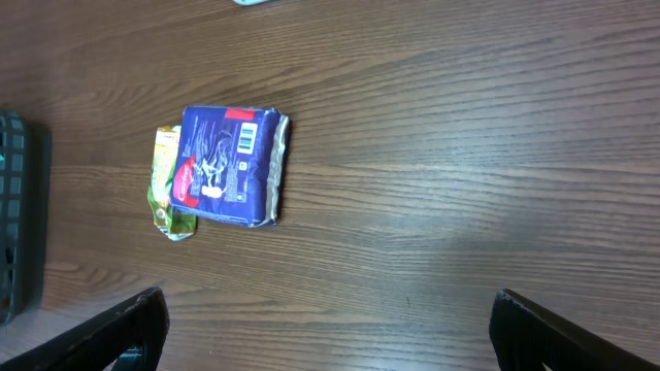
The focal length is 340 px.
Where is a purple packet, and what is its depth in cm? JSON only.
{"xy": [234, 138], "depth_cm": 36.5}
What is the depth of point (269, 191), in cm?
37.9
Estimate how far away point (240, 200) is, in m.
0.361
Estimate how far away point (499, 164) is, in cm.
32.1
